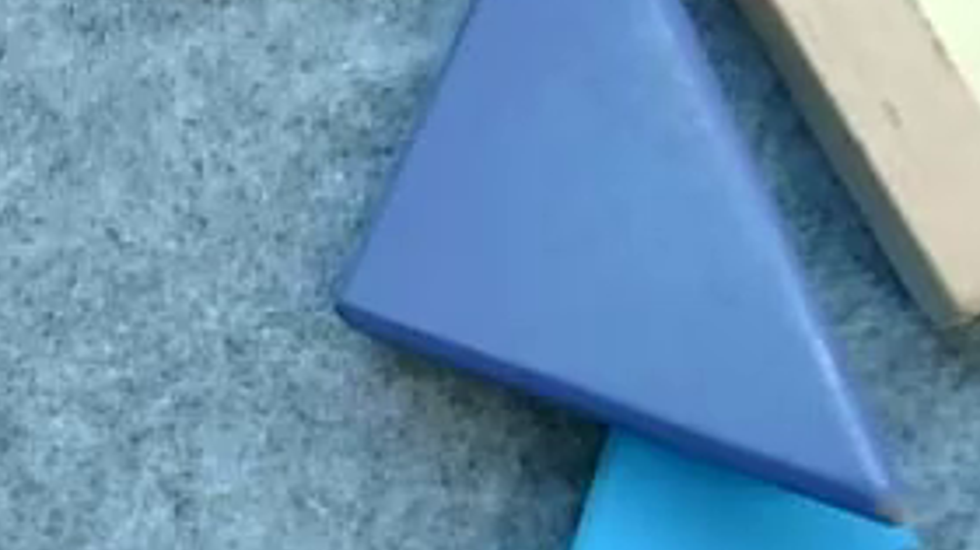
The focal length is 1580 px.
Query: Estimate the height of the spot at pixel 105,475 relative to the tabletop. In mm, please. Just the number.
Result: 0
